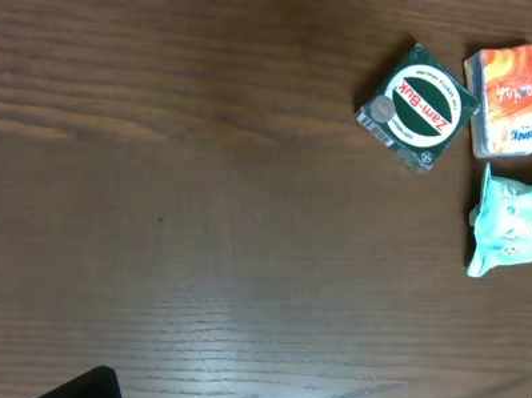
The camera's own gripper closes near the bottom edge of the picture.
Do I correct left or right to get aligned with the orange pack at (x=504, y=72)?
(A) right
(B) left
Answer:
A
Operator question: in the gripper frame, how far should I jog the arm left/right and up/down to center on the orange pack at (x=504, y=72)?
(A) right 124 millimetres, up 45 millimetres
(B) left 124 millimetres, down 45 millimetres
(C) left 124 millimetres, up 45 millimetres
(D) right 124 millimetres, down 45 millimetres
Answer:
A
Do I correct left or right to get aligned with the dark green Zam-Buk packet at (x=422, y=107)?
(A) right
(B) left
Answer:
A
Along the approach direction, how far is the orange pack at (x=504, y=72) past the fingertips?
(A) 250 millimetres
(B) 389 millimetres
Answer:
A
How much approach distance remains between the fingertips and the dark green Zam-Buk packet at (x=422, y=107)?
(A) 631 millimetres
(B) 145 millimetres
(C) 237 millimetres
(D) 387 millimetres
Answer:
C
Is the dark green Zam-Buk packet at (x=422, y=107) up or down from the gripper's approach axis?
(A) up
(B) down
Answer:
A
